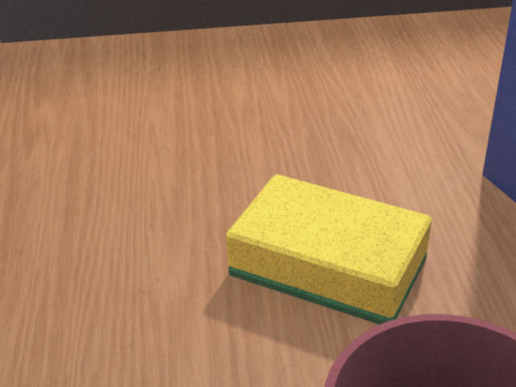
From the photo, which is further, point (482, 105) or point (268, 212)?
point (482, 105)

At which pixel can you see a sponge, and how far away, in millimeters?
[330,248], 418 millimeters

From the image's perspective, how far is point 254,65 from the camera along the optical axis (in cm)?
64.2

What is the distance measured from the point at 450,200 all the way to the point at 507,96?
7.0 cm

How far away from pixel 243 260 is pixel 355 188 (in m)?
0.109

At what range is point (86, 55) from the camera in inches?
26.05

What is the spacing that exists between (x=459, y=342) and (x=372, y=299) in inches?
5.15

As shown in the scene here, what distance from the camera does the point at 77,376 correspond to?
0.394 meters

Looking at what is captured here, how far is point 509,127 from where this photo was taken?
1.577ft

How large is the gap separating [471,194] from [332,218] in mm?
112

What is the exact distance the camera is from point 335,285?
41.4 centimetres

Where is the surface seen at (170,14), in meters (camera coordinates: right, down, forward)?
(-0.095, -0.195, 0.895)

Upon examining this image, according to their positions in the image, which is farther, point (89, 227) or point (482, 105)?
point (482, 105)

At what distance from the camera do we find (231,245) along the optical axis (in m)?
0.433

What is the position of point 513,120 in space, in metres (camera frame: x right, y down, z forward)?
(0.148, -0.042, 0.476)

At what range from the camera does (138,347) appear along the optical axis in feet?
1.336

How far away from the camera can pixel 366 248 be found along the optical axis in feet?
1.369

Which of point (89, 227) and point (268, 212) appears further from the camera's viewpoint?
point (89, 227)
